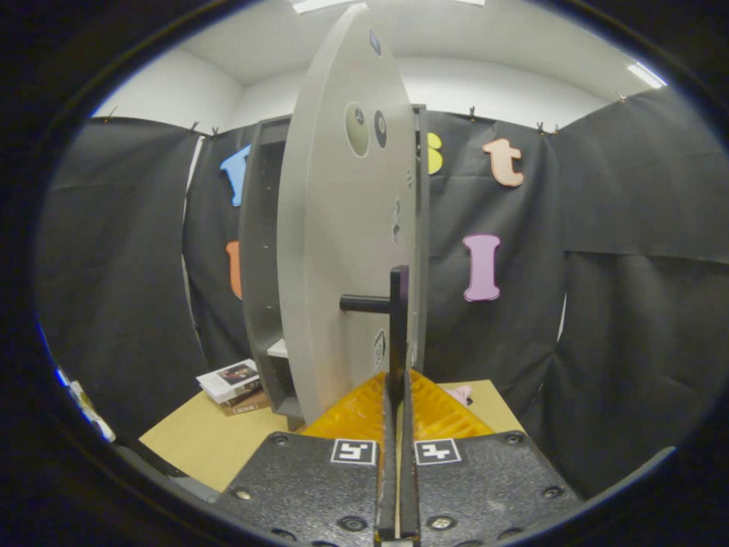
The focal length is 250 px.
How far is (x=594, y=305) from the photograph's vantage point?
2.217ft

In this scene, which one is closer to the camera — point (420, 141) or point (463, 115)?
point (420, 141)

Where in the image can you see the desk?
[204,441]

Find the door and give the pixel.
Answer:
[345,251]

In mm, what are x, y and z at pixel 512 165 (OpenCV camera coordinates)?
(634, -564, 857)

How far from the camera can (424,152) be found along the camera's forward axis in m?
0.410

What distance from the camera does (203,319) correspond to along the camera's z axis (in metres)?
1.005

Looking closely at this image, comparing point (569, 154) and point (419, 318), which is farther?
point (569, 154)

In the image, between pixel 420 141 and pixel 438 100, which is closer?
pixel 420 141

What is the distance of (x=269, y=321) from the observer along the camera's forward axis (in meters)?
0.562

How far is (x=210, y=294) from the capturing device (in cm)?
98.5

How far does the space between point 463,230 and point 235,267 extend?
96.3cm

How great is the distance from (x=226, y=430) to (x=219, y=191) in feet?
3.608

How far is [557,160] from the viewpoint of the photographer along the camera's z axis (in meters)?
0.806

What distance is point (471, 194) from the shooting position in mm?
902

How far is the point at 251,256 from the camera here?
0.502 m

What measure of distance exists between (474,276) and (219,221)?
1133 millimetres

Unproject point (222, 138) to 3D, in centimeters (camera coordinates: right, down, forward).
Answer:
(-77.0, -80.4, 94.7)

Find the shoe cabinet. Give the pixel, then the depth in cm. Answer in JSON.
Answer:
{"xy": [260, 251], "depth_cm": 53.5}

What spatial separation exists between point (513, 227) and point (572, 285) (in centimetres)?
41.6
